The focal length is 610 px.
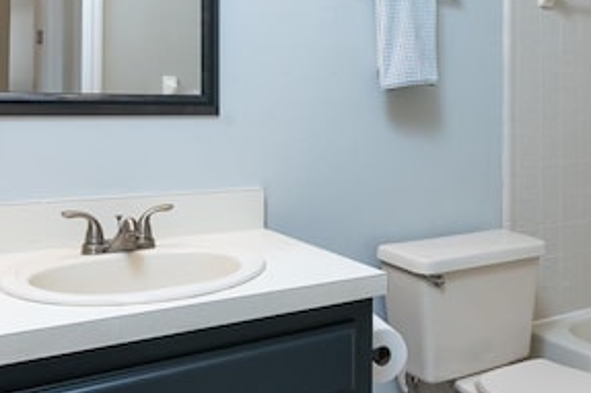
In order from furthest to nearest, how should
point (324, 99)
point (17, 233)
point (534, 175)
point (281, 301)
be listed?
1. point (534, 175)
2. point (324, 99)
3. point (17, 233)
4. point (281, 301)

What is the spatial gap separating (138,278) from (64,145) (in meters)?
0.34

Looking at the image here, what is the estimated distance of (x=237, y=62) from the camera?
1.52 meters

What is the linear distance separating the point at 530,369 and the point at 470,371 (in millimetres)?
161

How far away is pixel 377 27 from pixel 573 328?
121 centimetres

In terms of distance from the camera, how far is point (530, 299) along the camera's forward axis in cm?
178

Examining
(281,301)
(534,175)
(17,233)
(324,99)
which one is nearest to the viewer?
(281,301)

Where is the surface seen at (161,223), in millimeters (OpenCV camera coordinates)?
(-307, 59, 1445)

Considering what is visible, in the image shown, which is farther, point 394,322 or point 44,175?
point 394,322

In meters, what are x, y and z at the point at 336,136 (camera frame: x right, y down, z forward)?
(0.12, -0.17, 1.68)

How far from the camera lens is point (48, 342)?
2.83ft

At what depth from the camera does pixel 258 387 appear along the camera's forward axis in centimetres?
102

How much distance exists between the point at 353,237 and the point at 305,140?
0.32 meters

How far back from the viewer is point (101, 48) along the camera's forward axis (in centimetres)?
140

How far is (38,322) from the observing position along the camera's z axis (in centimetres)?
89

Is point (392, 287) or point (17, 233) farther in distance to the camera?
point (392, 287)

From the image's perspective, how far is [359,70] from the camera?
5.54 ft

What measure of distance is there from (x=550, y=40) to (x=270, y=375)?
1590 millimetres

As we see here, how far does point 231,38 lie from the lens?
1.51m

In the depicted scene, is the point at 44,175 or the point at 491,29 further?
the point at 491,29

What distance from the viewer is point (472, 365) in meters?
1.71

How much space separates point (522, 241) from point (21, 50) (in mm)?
1393

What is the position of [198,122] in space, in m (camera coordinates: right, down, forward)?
(-0.23, -0.18, 1.49)
